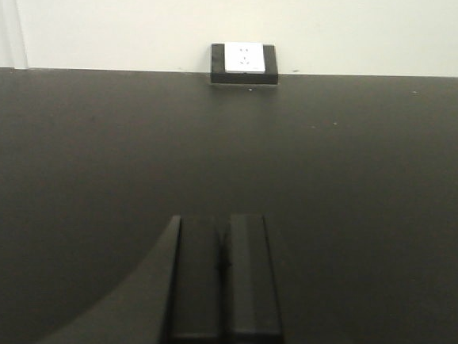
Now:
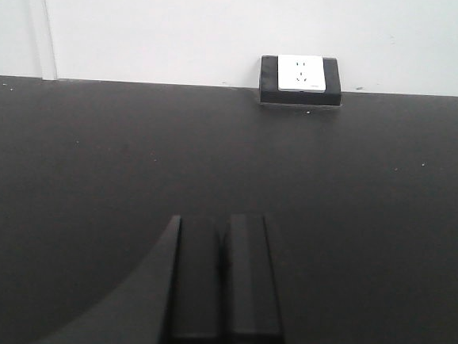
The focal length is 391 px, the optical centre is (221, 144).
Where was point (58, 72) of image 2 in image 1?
[28, 62]
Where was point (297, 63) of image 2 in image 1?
[241, 49]
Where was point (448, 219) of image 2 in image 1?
[345, 157]
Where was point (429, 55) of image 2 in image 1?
[351, 40]
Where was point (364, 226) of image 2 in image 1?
[282, 163]
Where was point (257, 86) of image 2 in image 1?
[208, 70]
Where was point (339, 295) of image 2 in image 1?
[256, 202]
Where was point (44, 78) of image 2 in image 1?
[16, 67]
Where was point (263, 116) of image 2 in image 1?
[212, 94]
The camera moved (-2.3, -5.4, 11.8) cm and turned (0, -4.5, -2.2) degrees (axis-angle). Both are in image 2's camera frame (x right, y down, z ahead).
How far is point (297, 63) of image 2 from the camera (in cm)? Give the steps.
In image 1: (241, 49)
Lens distortion: small
Without the rotation = (241, 49) rotated by (0, 4.5, 2.2) degrees = (276, 50)
Disparity in x = 276 - 297 = -21 px
Pixels from centre = 276 - 221 = 55 px
Depth = (focal length * move right - pixels from centre * move ahead) / disparity = (391 * (-2.3) - 55 * 11.8) / (-21) = (-899.3 - 649) / (-21) = -1548.3 / (-21) = 73.7 cm
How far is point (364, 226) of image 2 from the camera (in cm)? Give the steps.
In image 1: (282, 163)
Lens distortion: small
Without the rotation = (282, 163) rotated by (0, 4.5, 2.2) degrees = (313, 166)
Disparity in y = 166 - 226 = -60 px
Pixels from centre = 166 - 144 = 22 px
Depth = (focal length * move down - pixels from centre * move ahead) / disparity = (391 * (-5.4) - 22 * 11.8) / (-60) = (-2111.4 - 259.6) / (-60) = -2371 / (-60) = 39.5 cm
